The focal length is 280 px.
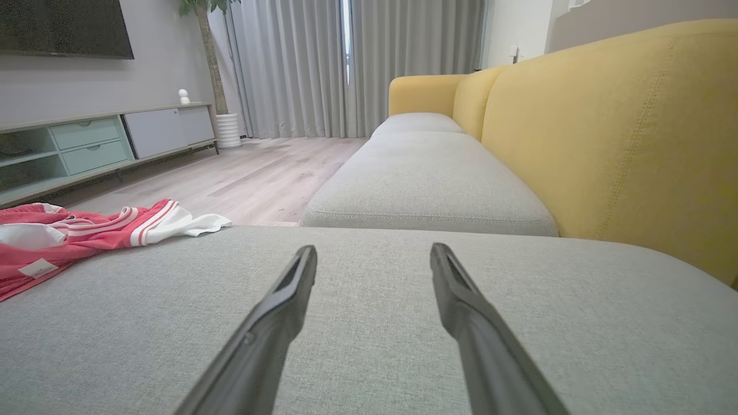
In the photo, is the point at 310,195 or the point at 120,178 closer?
the point at 310,195

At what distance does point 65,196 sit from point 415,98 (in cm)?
275.7

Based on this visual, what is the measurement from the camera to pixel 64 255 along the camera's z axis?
342 millimetres

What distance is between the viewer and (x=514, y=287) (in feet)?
0.962

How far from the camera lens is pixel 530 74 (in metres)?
0.898

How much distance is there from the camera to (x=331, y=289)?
291 millimetres

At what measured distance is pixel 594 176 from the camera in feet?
1.686

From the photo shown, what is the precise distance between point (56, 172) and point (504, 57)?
3110 mm

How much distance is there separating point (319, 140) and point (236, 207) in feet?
6.973

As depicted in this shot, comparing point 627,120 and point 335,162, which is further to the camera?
point 335,162

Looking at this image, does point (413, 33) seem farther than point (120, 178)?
Yes

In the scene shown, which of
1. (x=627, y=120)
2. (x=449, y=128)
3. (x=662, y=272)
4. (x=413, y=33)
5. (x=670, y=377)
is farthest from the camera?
(x=413, y=33)

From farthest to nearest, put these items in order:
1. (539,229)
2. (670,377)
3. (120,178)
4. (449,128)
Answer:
(120,178)
(449,128)
(539,229)
(670,377)

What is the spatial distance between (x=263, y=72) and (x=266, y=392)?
4.143 meters

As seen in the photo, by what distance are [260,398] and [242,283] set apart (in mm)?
268

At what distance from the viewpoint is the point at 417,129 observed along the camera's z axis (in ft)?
5.130

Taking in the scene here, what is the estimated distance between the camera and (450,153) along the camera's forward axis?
93.3cm

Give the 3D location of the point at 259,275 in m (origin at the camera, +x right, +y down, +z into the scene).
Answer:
(-0.123, 0.050, 0.316)

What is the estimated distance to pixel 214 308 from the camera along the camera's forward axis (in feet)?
0.886

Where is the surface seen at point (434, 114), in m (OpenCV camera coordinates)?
(0.519, -0.924, 2.262)

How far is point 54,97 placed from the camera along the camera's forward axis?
1754 mm

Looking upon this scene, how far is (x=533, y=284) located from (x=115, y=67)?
3.122 m

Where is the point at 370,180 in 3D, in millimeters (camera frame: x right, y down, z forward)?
(3, -124, 706)
